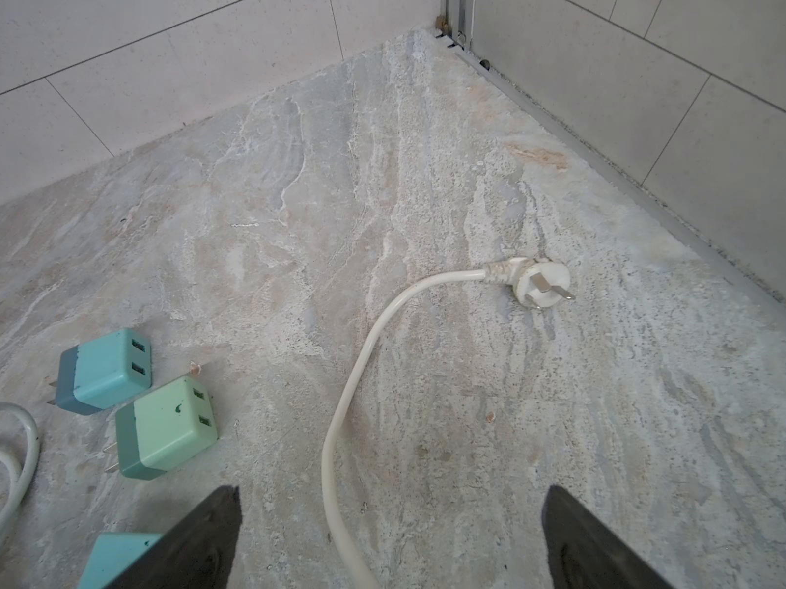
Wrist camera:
Scanning sideways across the image, starting from which edge, right or left, would the teal cube plug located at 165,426 turn up later?
Right.
Would turning the camera left reduce the error in centring the teal cube plug?
Yes.
To reach the blue socket block located at 106,366 from the image centre, should the gripper move away from or towards the image's right edge?
Away from.
In which direction, right or left, would the blue socket block located at 106,366 travel across the frame if it were taken away from the middle?
Left.
